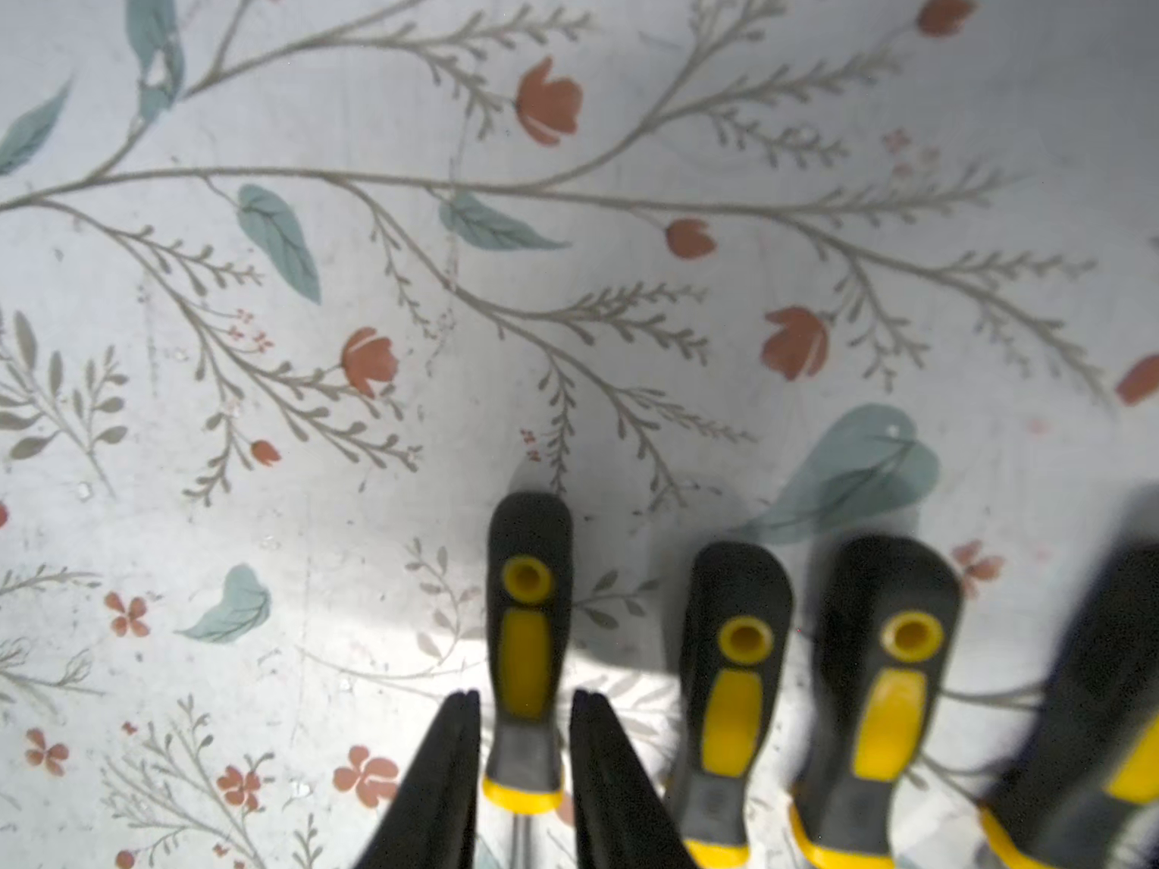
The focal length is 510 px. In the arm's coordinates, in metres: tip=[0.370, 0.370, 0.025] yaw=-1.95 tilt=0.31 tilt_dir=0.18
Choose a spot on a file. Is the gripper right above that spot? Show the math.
File: at (527, 598)
Where the gripper would land: (533, 718)
Error right in the picture ≈ 0.000 m
Error up in the picture ≈ 0.027 m
Picture right, in the arm's axes = (cos(yaw), sin(yaw)) = (cos(-1.95), sin(-1.95)) = (-0.370, -0.929)
Picture up, in the arm's axes = (-sin(yaw), cos(yaw)) = (0.929, -0.370)
Move = error right * picture right + error up * picture up = 0.000 * (-0.370, -0.929) + 0.027 * (0.929, -0.370) = (0.025, -0.010) m
Goal = tip + move = (0.370, 0.370) + (0.025, -0.010) = (0.395, 0.360) m
Distance to move = sqrt(0.025^2 + (-0.010)^2) = 0.027 m
Lined up (within 0.02 m)? 0.027 >= 0.02, so no
